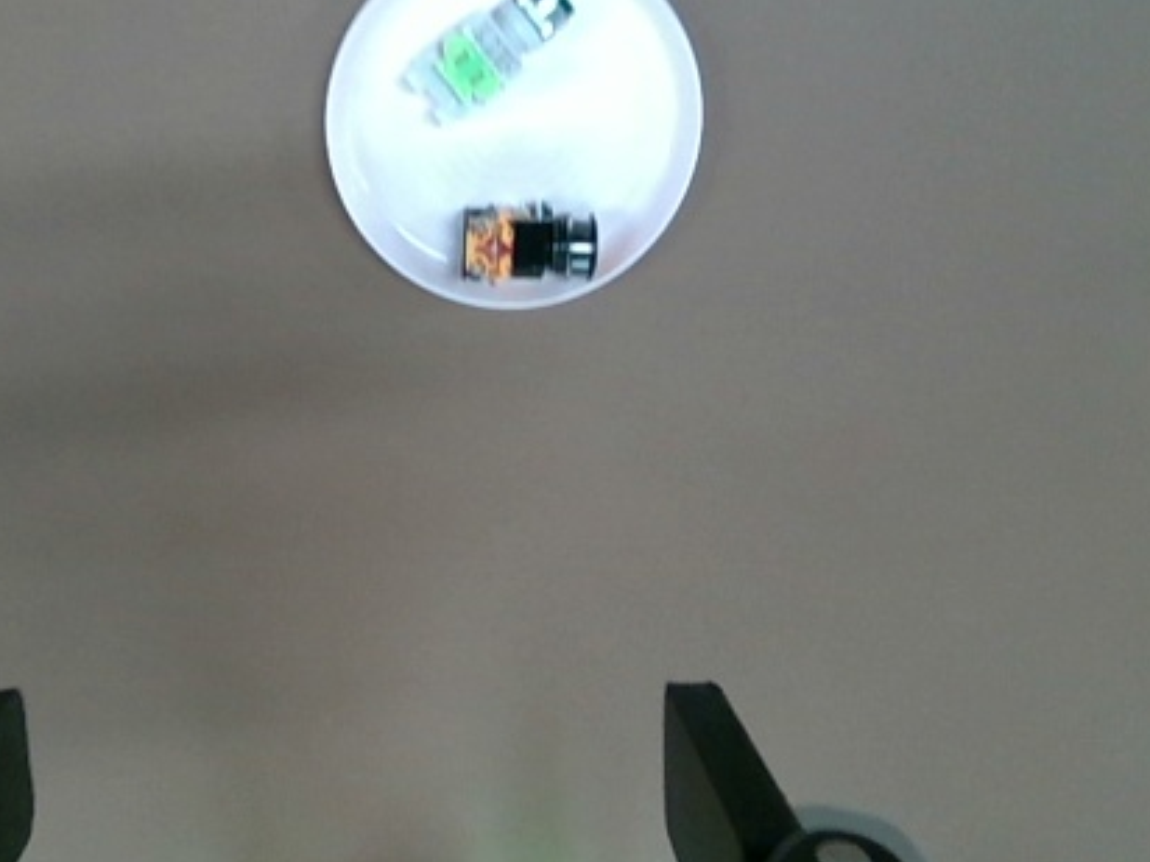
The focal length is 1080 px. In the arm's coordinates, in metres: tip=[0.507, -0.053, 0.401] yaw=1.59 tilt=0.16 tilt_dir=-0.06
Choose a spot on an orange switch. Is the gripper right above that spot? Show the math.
Orange switch: pixel (523, 238)
Where the gripper would land: (396, 217)
Gap right in the picture ≈ 0.063 m
Gap up in the picture ≈ -0.006 m
Picture right, in the arm's axes = (cos(yaw), sin(yaw)) = (cos(1.59), sin(1.59)) = (-0.019, 1.000)
Picture up, in the arm's axes = (-sin(yaw), cos(yaw)) = (-1.000, -0.019)
Move = gap right × picture right + gap up × picture up = 0.063 × (-0.019, 1.000) + (-0.006) × (-1.000, -0.019) = (0.005, 0.063) m
Goal = tip + move = (0.507, -0.053) + (0.005, 0.063) = (0.512, 0.010) m
Length of the move = √(0.005² + 0.063²) = 0.063 m
Lined up (within 0.02 m)? 0.063 ≥ 0.02, so no
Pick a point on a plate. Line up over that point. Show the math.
Plate: pixel (612, 90)
Where the gripper would land: (396, 217)
Gap right in the picture ≈ 0.109 m
Gap up in the picture ≈ 0.063 m
Picture right, in the arm's axes = (cos(yaw), sin(yaw)) = (cos(1.59), sin(1.59)) = (-0.019, 1.000)
Picture up, in the arm's axes = (-sin(yaw), cos(yaw)) = (-1.000, -0.019)
Move = gap right × picture right + gap up × picture up = 0.109 × (-0.019, 1.000) + 0.063 × (-1.000, -0.019) = (-0.065, 0.108) m
Goal = tip + move = (0.507, -0.053) + (-0.065, 0.108) = (0.442, 0.055) m
Length of the move = √((-0.065)² + 0.108²) = 0.126 m
Already lined up (within 0.02 m)? 0.126 ≥ 0.02, so no
